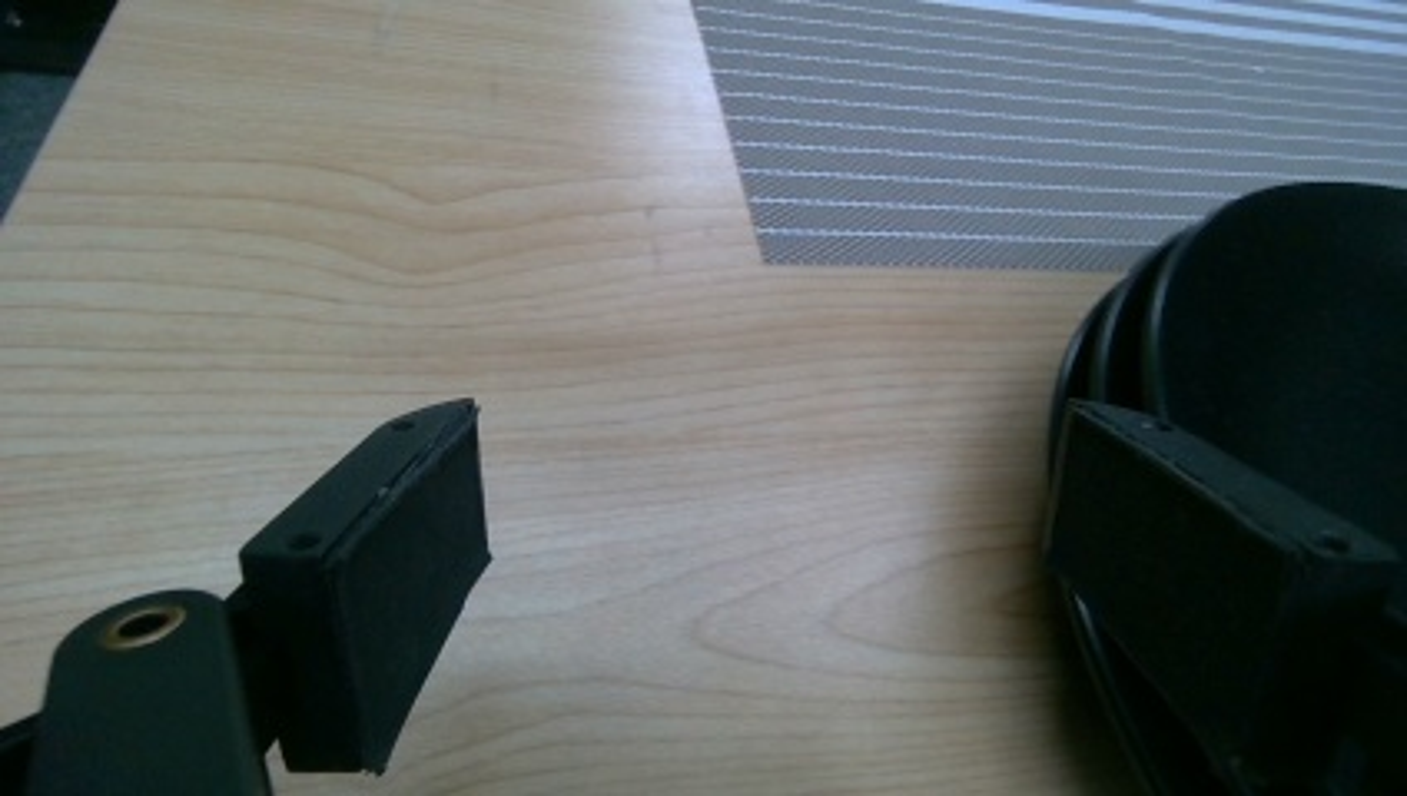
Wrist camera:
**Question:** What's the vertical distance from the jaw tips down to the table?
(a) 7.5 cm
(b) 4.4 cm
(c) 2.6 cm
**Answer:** b

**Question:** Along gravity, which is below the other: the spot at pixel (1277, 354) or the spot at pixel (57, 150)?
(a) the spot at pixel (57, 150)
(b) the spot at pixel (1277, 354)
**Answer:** a

